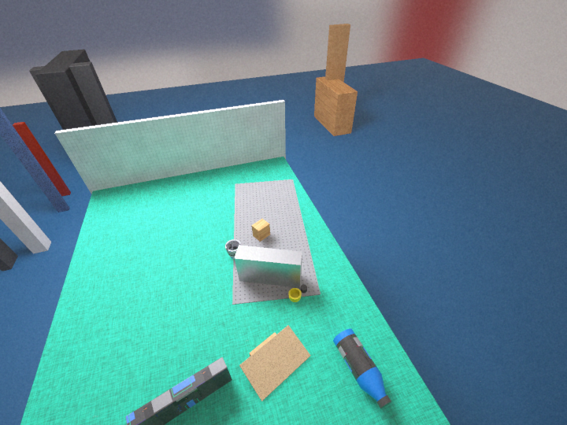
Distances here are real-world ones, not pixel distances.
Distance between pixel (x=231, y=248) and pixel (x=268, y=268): 0.201 metres
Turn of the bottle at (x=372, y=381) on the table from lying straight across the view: 65°
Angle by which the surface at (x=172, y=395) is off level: 0°
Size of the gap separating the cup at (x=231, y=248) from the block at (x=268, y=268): 0.040 metres
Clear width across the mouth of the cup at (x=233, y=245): 0.044 metres
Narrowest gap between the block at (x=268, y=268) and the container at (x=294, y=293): 0.015 metres
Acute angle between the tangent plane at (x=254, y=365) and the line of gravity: 72°
